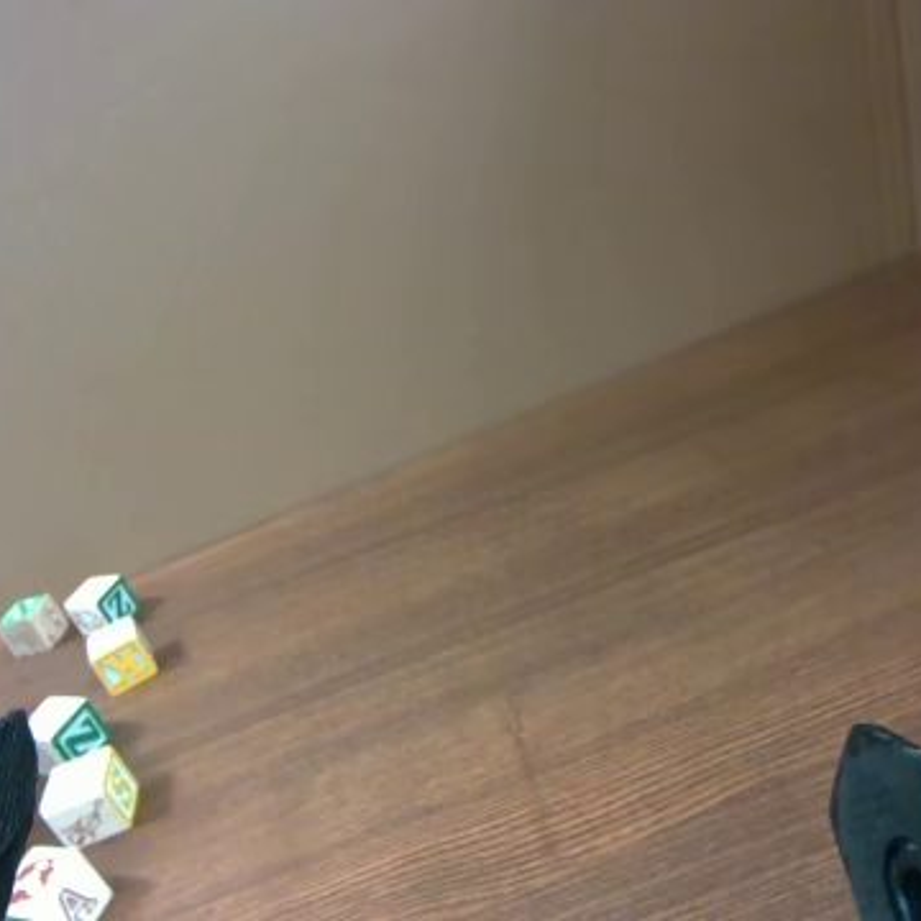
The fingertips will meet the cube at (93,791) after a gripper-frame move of one hundred fifty-five millimetres left, two hundred nineteen millimetres down and two hundred three millimetres forward.
